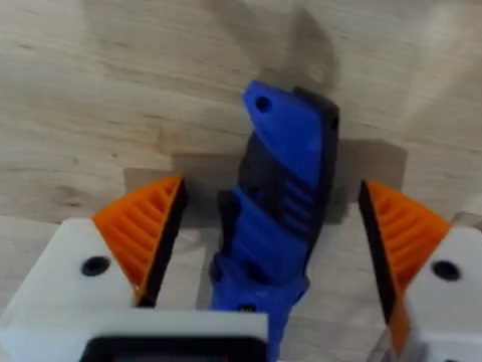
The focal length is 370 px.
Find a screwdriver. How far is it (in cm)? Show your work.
Pixel: (276, 201)
Edges: (220, 209), (319, 233)
Span in the image = √((319 - 220)² + (233 - 209)²) = 102 px
Physical span ≈ 5.2 cm
Distance from the camera = focal length × physical span / span in the image = 370 × 5.2 / 102 = 18.9 cm
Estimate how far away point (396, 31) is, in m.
0.176
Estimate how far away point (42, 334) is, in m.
0.112
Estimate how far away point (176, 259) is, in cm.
22.6
